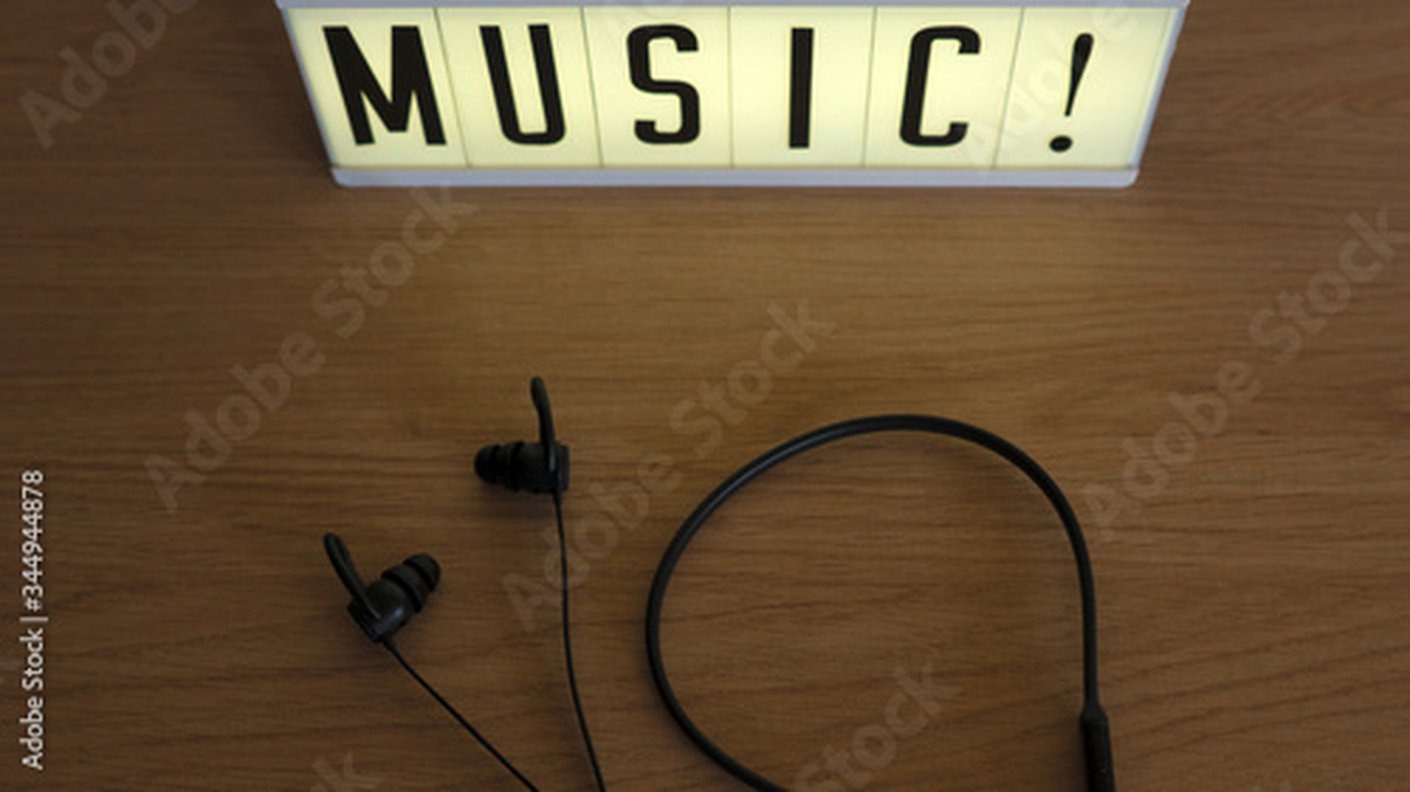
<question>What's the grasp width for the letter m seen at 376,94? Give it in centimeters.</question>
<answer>roughly 3.6 centimeters</answer>
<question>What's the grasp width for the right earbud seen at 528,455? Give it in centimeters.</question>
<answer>roughly 2.9 centimeters</answer>
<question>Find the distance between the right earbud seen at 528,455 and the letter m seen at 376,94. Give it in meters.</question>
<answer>0.151 meters or so.</answer>
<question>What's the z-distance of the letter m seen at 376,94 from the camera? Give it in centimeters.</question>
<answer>I'd say 65.1 centimeters.</answer>
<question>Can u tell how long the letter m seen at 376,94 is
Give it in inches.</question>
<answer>Maybe 2.2 inches.</answer>
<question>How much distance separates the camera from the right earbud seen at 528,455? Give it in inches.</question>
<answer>Roughly 23.1 inches.</answer>
